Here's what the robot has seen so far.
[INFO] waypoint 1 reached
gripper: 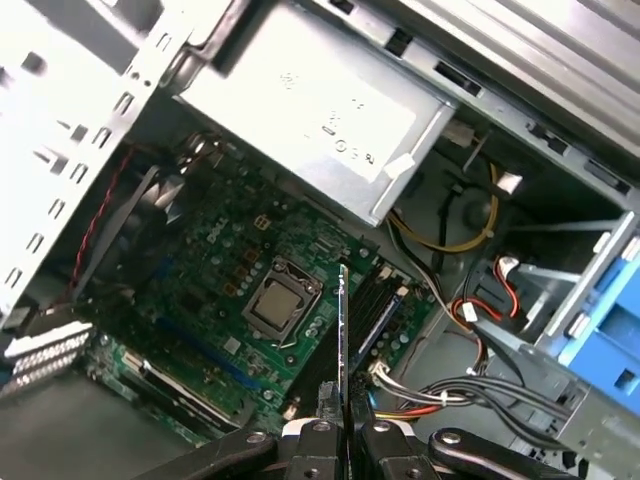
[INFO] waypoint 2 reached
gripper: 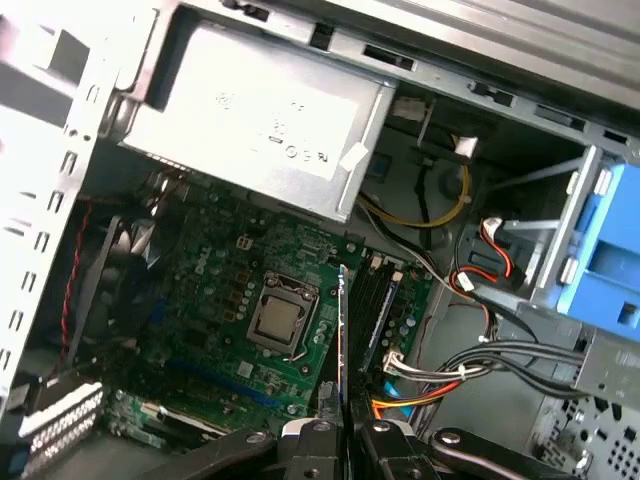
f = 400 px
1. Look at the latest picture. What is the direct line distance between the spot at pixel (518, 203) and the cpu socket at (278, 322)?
21.6 centimeters
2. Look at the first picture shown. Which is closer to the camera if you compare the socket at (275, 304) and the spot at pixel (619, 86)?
the spot at pixel (619, 86)
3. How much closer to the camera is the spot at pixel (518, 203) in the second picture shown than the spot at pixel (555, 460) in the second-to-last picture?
4.8 centimeters
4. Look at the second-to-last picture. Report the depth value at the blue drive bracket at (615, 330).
20.3 centimeters
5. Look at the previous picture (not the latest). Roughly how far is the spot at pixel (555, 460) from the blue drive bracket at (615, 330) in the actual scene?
19.2 centimeters
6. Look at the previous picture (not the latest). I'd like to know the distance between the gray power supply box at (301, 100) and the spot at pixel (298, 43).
3.1 centimeters
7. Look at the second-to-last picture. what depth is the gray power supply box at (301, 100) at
21.6 centimeters
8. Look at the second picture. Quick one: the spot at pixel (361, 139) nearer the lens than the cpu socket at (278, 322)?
yes
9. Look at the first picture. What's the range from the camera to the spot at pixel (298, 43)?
21.5 centimeters
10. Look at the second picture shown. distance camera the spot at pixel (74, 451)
33.3 centimeters
